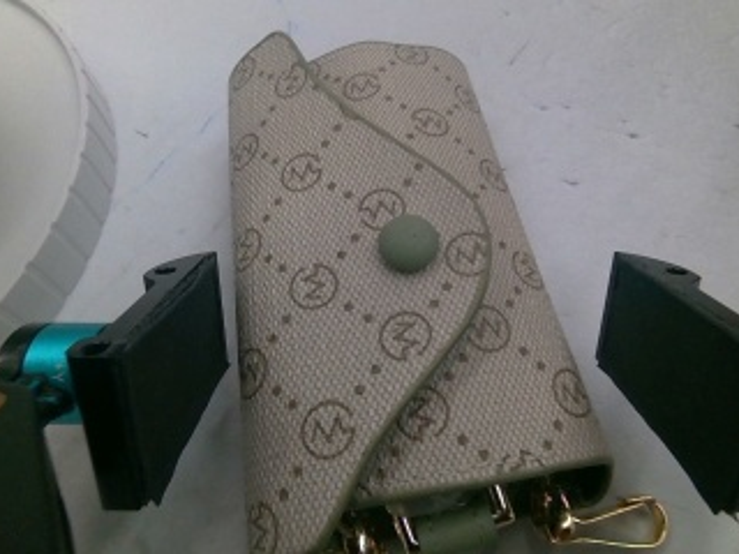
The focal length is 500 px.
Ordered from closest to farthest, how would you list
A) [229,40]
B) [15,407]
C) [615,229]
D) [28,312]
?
[15,407] → [28,312] → [615,229] → [229,40]

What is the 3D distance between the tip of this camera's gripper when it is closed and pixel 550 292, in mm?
34

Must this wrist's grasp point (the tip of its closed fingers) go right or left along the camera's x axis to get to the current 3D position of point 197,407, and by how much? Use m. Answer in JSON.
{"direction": "left", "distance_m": 0.037}

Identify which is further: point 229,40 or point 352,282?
point 229,40

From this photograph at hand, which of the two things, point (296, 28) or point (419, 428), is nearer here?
point (419, 428)

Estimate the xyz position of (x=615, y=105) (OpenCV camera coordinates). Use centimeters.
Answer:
(7.3, -5.1, 14.9)

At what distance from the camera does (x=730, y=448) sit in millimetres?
65

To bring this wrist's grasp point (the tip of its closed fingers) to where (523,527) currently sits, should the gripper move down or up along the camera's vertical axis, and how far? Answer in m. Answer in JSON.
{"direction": "down", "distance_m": 0.039}

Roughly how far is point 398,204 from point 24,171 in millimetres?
91

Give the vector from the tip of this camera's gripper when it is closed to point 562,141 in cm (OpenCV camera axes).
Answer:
(4.5, -4.6, 2.8)

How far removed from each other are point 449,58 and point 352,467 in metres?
0.102

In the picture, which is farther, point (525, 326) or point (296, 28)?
point (296, 28)

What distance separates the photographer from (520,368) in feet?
0.262

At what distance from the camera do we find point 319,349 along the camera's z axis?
7.9 cm

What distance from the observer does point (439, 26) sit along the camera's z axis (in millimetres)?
166

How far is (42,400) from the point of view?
6.7 centimetres

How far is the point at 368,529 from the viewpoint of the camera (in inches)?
3.08

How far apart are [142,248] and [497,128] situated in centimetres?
10.1

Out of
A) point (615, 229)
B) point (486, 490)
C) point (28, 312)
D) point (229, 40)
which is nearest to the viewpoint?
point (486, 490)

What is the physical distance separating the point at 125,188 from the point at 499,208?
95 mm

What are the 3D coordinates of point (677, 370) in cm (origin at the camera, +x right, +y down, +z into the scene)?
(4.6, 1.4, 7.4)

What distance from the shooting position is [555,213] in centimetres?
12.9

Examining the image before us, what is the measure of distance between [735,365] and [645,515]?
0.045 m

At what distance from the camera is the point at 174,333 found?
2.88 inches

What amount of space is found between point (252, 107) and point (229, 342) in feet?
0.162

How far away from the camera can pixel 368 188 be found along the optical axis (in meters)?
0.089

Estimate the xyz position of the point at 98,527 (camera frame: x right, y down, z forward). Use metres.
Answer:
(-0.050, 0.047, 0.092)
